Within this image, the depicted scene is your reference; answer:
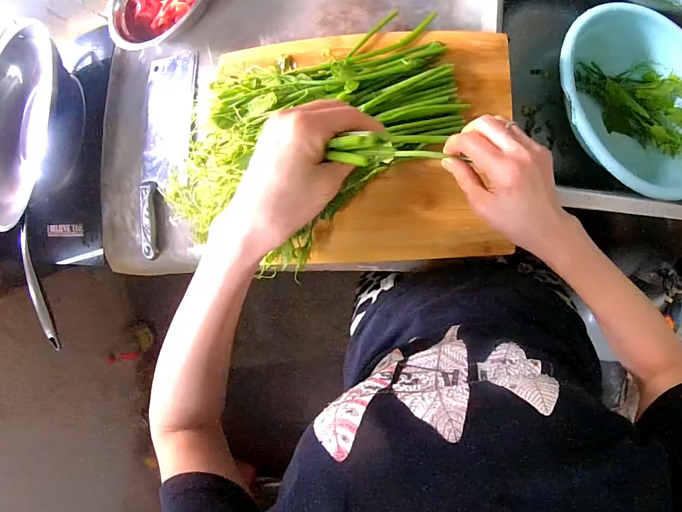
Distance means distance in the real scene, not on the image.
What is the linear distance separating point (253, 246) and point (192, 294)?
0.072 meters

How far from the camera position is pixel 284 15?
1.489ft

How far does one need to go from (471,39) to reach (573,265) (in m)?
0.301

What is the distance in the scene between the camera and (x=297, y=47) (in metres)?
0.443

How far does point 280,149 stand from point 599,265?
11.11 inches

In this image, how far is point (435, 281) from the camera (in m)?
0.456

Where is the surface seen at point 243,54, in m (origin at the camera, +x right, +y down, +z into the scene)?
(-0.145, -0.259, 0.454)

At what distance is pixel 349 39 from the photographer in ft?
1.399

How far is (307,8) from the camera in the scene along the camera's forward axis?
1.462 feet

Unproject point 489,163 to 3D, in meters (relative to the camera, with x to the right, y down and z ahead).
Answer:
(0.115, -0.074, 0.281)

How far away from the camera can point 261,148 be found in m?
0.247

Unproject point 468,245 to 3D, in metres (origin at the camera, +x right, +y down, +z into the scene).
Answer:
(0.156, -0.013, 0.453)

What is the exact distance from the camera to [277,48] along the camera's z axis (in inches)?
17.59

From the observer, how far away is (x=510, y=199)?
0.921ft

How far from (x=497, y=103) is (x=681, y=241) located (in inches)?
21.83

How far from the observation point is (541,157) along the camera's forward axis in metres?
0.272
